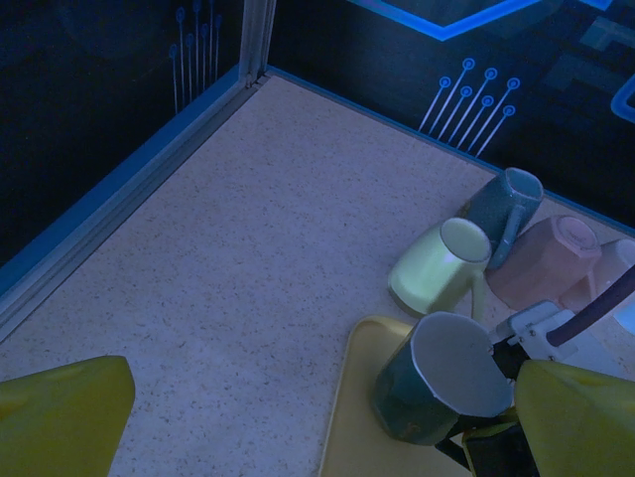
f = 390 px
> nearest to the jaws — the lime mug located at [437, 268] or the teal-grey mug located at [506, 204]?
The lime mug
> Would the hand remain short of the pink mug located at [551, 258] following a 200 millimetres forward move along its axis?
Yes
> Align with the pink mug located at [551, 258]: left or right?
Right
